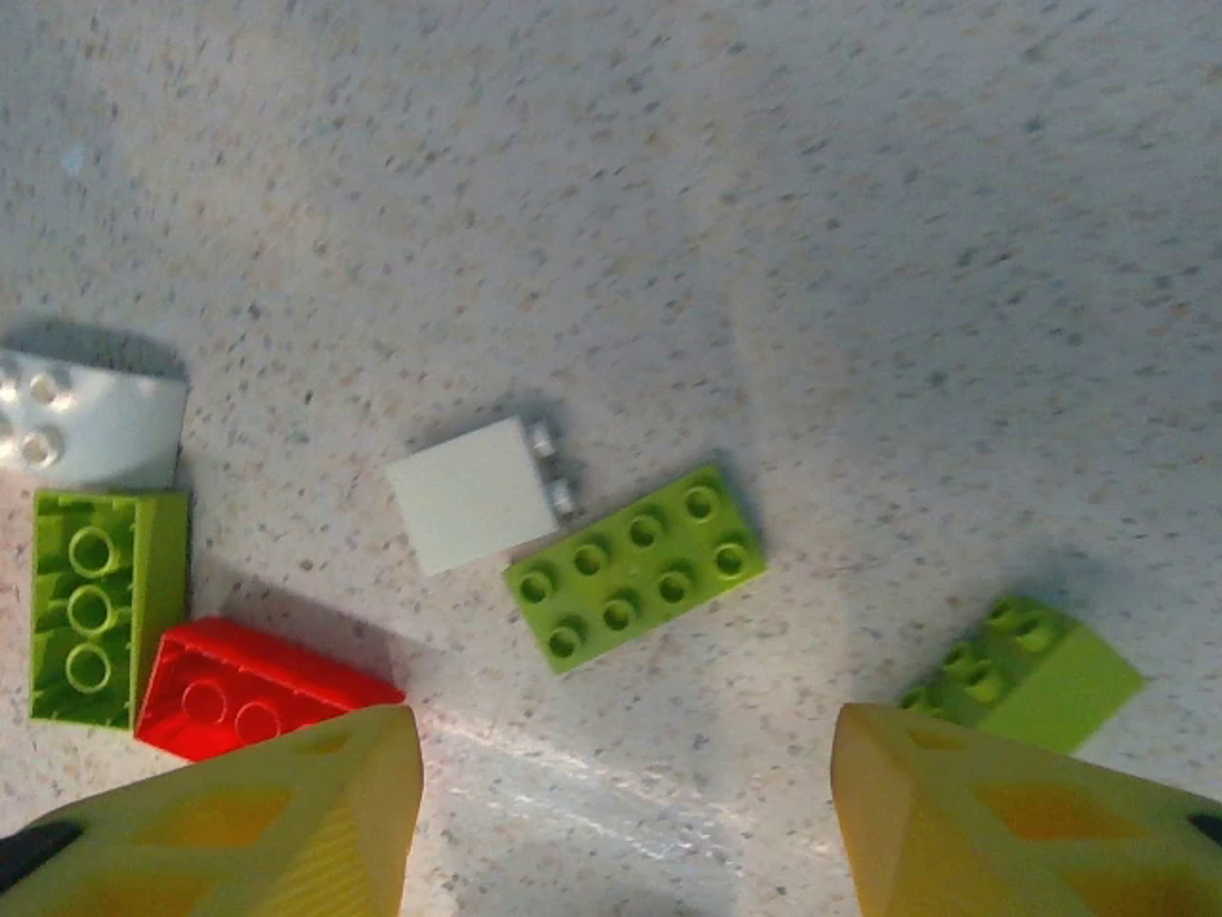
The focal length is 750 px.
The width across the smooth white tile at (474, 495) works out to 3.1cm.
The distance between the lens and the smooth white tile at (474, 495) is 19.3cm.
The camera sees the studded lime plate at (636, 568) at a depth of 19.4cm.
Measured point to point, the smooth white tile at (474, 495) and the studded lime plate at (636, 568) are 4.6cm apart.
